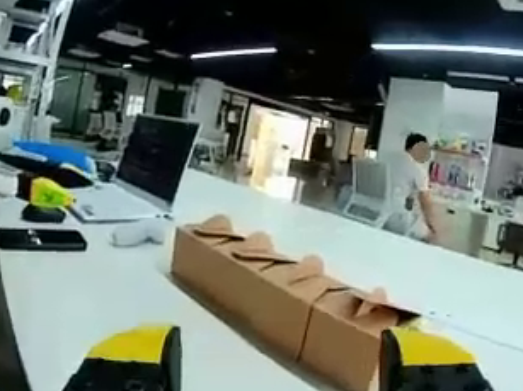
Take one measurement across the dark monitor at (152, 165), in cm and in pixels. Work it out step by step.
Actual size: about 21.8 cm
Endpoints: (143, 191), (169, 119)
Size in the image = sqrt((169 - 143)^2 + (191 - 119)^2) = 77 px
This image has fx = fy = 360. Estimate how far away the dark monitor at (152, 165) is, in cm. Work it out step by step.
Distance from the camera = focal length * actual size / size in the image = 360 * 21.8 / 77 = 101.9 cm
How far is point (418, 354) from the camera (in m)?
0.084
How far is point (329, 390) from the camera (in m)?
0.330
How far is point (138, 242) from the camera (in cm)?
65.8
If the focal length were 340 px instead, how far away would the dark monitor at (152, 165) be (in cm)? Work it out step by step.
Distance from the camera = focal length * actual size / size in the image = 340 * 21.8 / 77 = 96.3 cm
